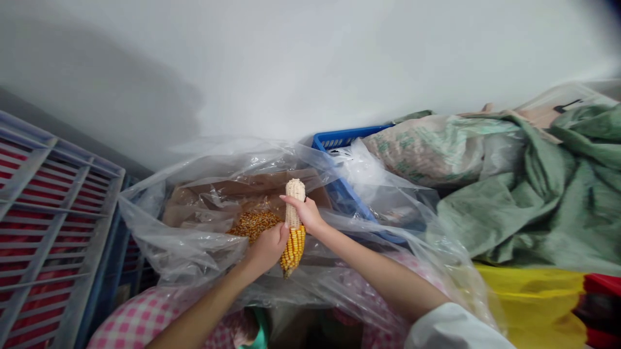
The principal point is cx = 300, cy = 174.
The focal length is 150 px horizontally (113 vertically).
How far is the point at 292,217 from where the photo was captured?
31.2cm

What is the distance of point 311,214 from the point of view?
29.8 cm

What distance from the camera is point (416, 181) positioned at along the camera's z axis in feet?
1.41

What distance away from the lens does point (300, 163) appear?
50.1cm

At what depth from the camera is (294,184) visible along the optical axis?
337 mm

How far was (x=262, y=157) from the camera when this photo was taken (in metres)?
0.51

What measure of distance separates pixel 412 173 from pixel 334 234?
1.049ft

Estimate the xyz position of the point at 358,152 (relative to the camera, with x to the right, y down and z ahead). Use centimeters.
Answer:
(18.8, -9.3, 49.1)

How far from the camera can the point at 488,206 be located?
0.28 m

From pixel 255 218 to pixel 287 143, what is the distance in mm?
435

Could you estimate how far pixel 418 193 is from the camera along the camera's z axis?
1.188ft

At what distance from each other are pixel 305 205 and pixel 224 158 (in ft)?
1.20

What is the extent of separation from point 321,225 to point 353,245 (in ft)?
0.22

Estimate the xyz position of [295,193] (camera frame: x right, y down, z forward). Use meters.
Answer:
(-0.011, 0.057, 0.329)

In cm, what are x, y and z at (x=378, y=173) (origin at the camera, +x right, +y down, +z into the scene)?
(21.8, -0.3, 42.2)

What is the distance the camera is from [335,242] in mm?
271

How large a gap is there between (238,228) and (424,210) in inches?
25.15
